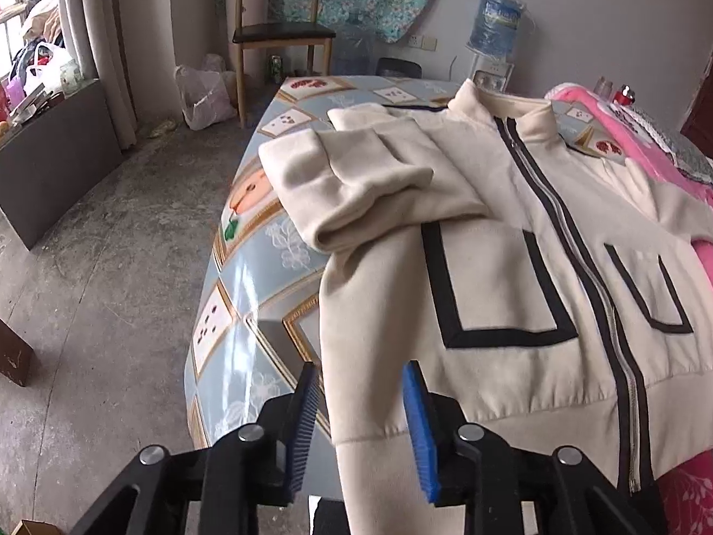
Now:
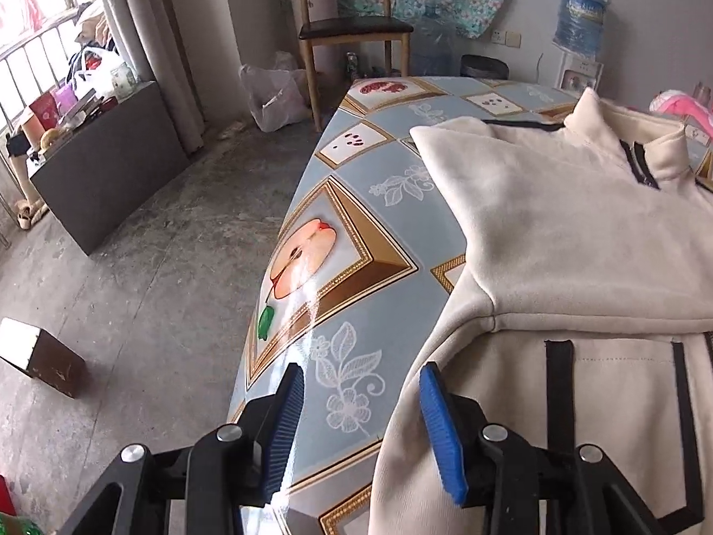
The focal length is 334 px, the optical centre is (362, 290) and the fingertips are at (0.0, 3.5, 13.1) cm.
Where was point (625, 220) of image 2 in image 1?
[491, 172]
